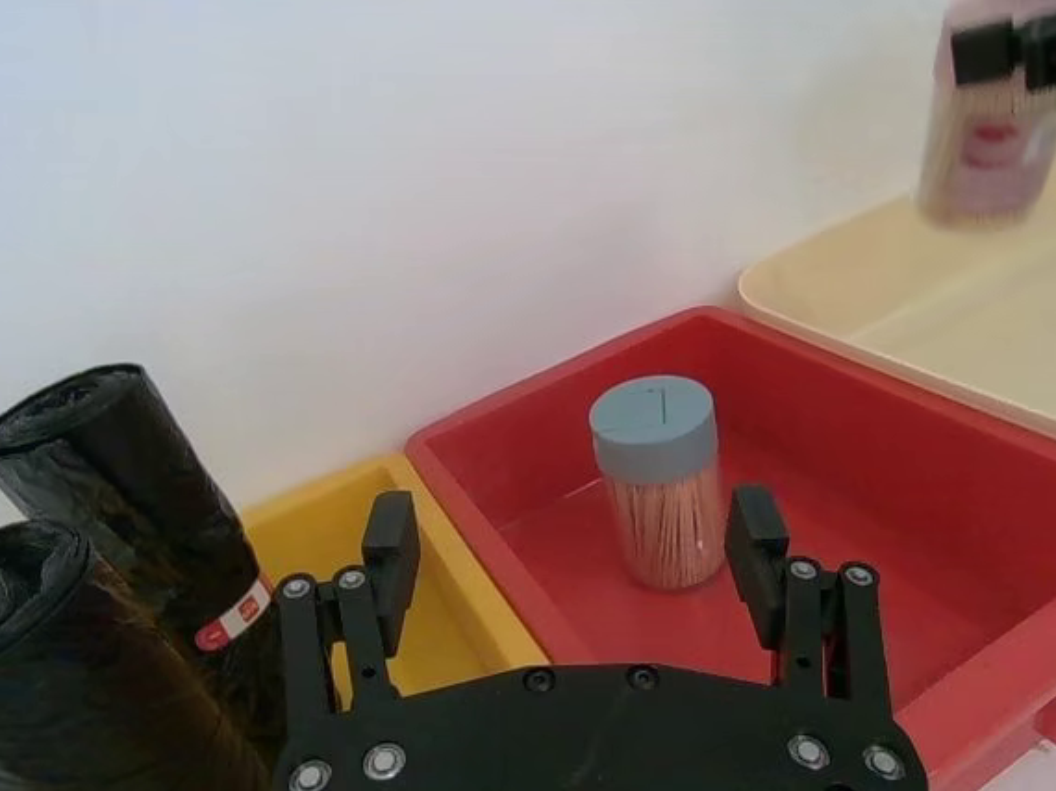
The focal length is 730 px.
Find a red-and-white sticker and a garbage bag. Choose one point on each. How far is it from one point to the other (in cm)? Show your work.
Red-and-white sticker: pixel (236, 619), depth ~ 25.5 cm
Garbage bag: pixel (73, 738), depth ~ 14.0 cm
Gap in the image plane ~ 1.9 cm
Depth gap = 25.5 - 14.0 = 11.5 cm
Distance = sqrt(gap in the image plane**2 + depth gap**2) = sqrt(1.9**2 + 11.5**2) = 11.7 cm
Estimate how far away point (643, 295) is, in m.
0.392
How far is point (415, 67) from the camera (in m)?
0.303
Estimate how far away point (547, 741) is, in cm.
10.6
